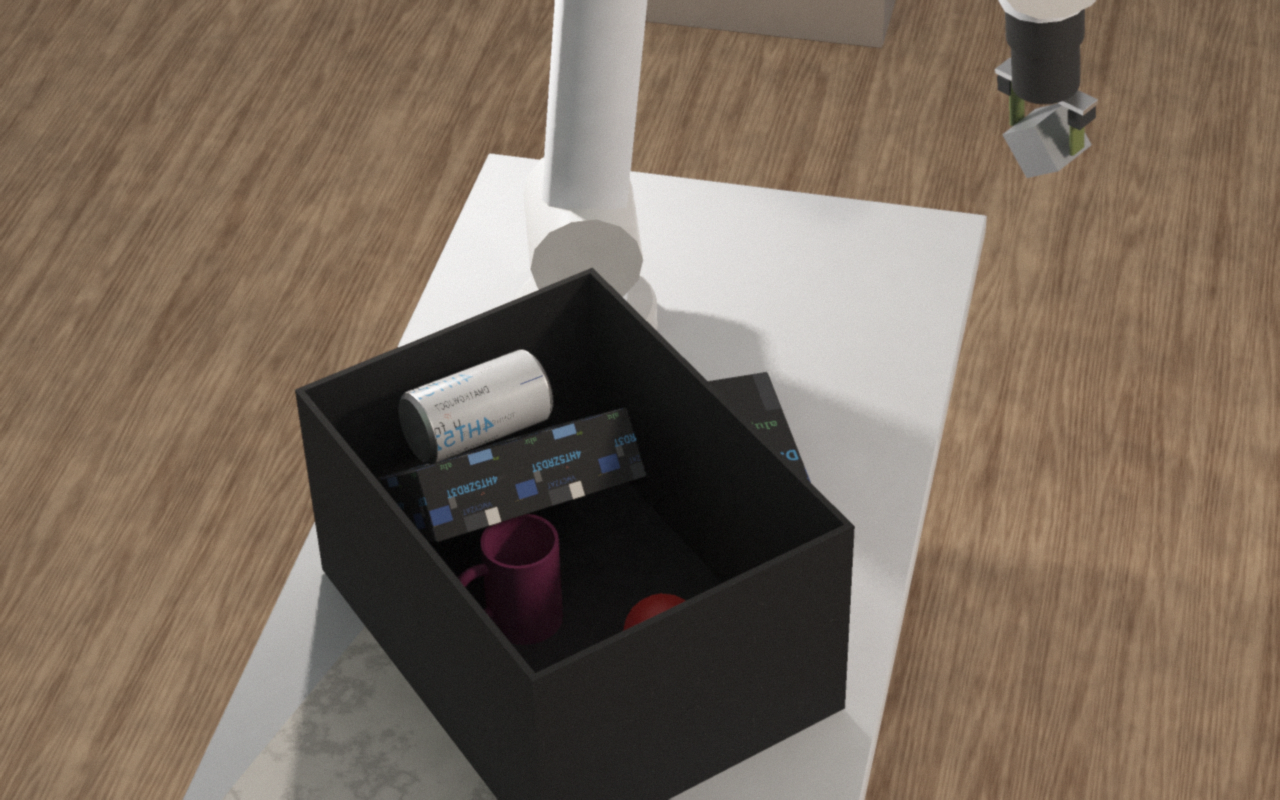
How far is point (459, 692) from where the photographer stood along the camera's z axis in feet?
6.638

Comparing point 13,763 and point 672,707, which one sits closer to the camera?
point 672,707

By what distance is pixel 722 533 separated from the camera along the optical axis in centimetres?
218.1

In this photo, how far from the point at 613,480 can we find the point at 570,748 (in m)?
0.296

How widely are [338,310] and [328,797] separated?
1.613 metres

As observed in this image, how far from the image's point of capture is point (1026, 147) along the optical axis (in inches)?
94.08

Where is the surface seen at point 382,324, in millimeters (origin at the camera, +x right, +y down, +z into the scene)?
(-373, -109, 3560)

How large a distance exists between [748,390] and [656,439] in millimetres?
196

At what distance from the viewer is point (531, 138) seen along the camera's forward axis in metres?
3.897

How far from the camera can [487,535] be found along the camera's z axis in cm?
214.4

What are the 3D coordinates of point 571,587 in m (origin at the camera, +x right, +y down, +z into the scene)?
(-0.062, 0.170, 2.223)

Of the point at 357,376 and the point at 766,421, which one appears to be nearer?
the point at 357,376

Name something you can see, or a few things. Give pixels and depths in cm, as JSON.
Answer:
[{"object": "mug", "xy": [521, 578], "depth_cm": 211.6}, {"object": "block", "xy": [1042, 141], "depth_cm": 236.6}]

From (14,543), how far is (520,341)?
1.272 meters

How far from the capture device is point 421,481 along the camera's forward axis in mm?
2057

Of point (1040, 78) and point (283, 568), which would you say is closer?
point (1040, 78)

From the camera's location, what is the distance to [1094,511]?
3.241 m

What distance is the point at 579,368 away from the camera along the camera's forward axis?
228.0cm
